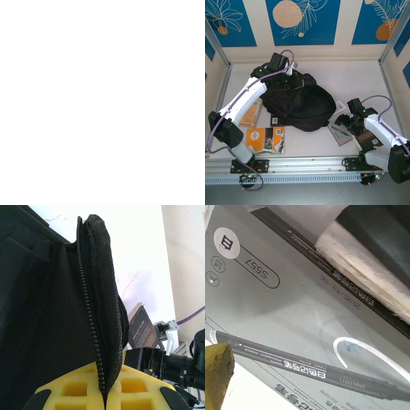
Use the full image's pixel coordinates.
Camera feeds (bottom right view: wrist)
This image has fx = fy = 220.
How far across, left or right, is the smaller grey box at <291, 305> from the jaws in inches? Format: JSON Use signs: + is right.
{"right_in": -0.7}
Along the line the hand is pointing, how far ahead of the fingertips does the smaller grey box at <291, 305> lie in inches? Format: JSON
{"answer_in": 0.5}
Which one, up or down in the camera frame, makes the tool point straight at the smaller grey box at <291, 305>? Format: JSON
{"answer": "up"}
